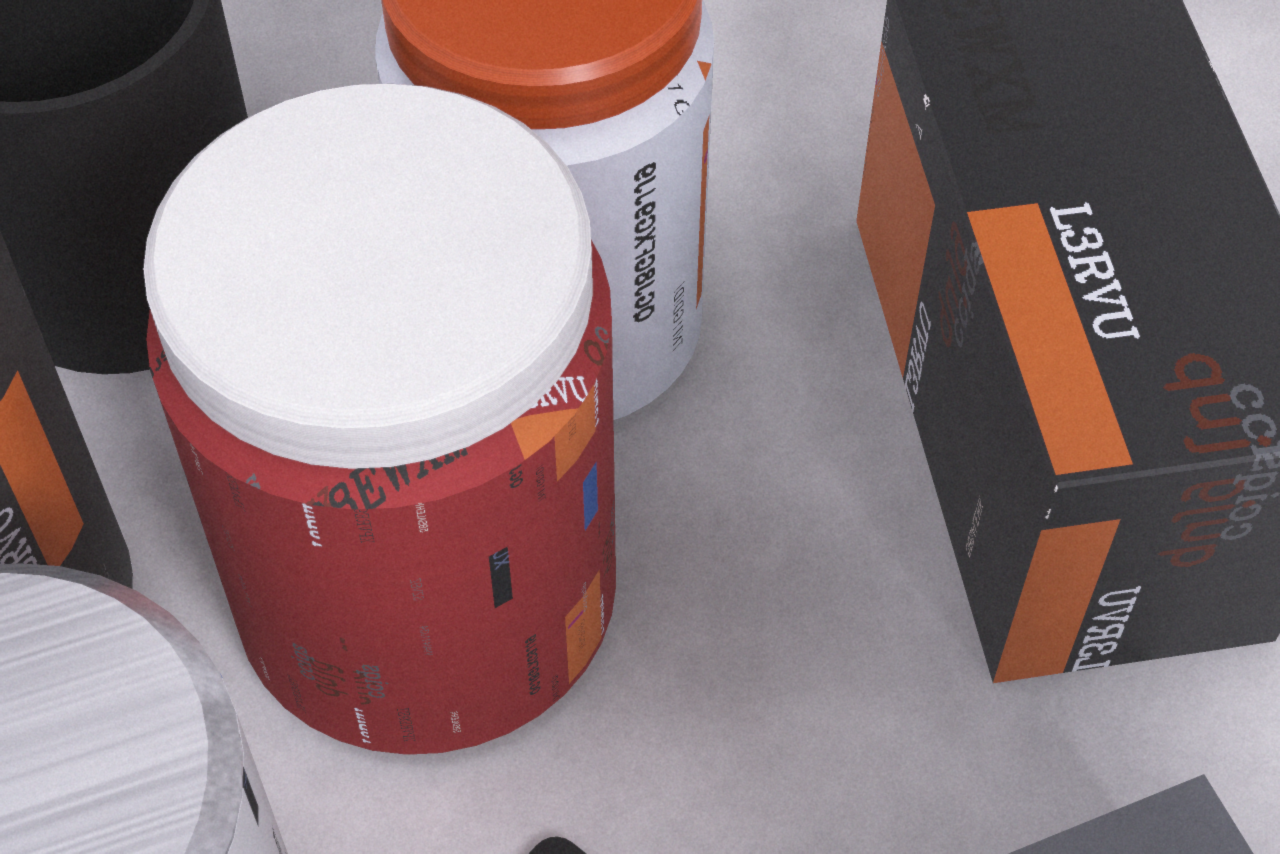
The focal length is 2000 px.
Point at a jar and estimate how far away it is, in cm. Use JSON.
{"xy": [393, 409], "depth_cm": 30.2}
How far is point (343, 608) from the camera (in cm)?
34.2
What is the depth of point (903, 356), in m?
0.443
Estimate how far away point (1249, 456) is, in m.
0.347
